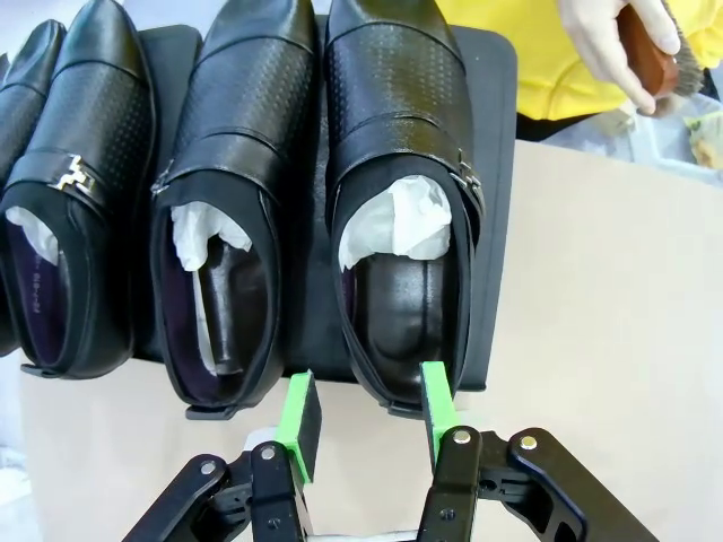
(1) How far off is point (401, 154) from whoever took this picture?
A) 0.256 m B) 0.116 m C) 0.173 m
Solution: C
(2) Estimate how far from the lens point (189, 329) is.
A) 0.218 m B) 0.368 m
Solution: A
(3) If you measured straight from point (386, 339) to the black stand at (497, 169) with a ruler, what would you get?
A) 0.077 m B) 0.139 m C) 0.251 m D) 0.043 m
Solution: B
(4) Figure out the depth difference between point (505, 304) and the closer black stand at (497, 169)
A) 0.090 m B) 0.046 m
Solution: A
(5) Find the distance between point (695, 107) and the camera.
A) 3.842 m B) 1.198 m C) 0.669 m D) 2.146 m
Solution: B
